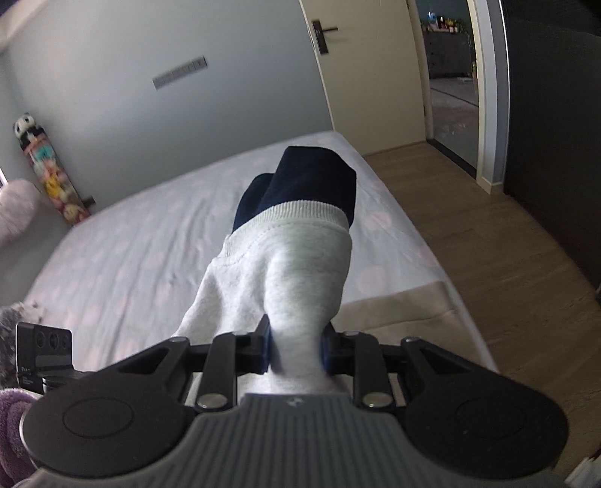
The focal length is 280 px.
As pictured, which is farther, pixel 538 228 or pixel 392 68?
pixel 392 68

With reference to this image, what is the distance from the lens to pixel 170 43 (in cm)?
144.0

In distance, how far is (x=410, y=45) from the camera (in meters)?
1.494

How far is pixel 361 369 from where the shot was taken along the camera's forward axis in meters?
0.071

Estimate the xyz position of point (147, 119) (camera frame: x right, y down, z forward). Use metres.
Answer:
(-1.163, -1.025, 1.791)

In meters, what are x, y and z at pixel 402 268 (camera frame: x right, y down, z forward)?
(0.220, 0.038, 0.560)

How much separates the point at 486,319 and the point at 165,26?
8.280 ft

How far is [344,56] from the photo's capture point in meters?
1.567

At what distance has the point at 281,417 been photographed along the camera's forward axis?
49 millimetres

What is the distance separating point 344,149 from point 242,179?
1.398ft

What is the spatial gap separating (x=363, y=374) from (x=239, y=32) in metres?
2.113

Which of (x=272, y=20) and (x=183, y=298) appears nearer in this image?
(x=183, y=298)

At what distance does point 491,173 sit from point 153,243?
1.737 m

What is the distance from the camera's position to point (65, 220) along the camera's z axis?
2034 mm

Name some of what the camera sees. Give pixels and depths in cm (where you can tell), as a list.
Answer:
- dark wardrobe (556,131)
- skateboard (49,173)
- bed (132,255): 90.1 cm

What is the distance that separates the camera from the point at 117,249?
968mm

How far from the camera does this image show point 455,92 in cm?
270.4
